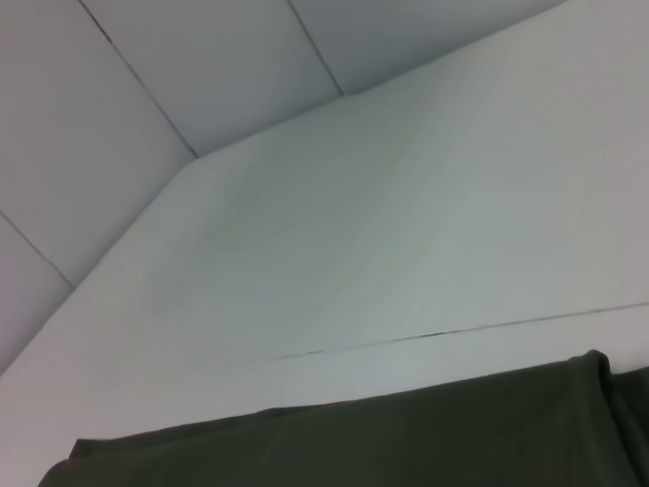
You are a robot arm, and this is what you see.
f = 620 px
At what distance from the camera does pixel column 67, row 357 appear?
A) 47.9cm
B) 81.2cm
B
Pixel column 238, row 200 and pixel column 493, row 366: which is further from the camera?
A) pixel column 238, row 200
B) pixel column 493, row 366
A
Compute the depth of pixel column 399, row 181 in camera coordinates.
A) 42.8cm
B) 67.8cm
B
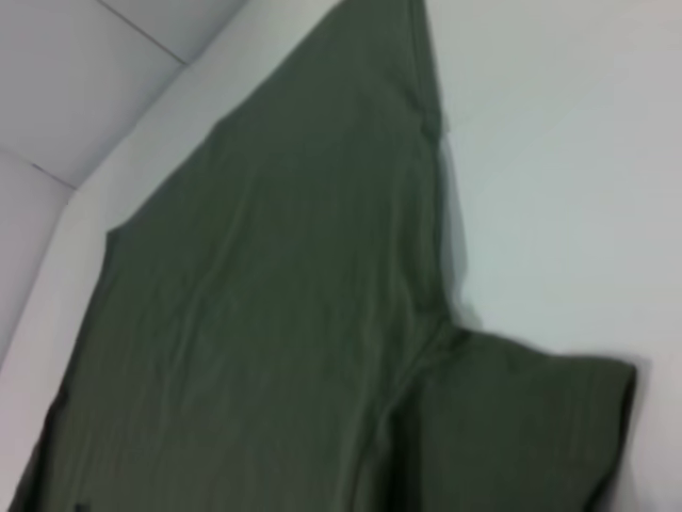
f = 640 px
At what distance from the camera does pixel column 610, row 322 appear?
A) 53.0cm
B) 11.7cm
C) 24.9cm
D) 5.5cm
C
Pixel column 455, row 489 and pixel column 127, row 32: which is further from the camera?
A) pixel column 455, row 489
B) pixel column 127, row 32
B
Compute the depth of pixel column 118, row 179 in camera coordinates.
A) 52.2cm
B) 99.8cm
B
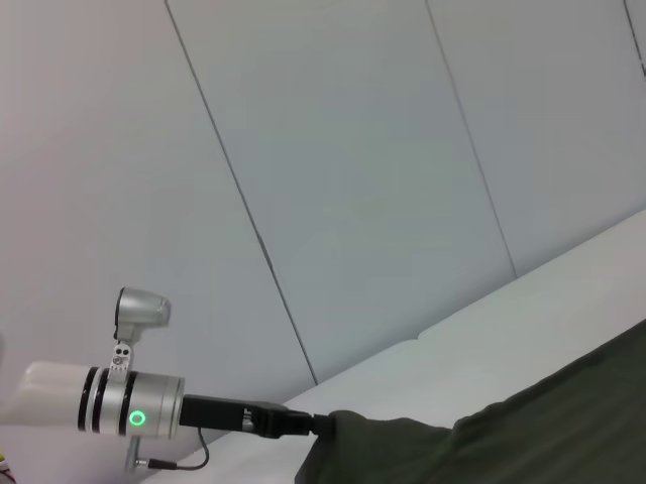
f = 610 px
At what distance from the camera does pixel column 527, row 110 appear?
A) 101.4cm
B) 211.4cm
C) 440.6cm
A
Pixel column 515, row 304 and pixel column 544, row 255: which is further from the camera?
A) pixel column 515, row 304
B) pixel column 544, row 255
B
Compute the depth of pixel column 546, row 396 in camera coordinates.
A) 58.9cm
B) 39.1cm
A
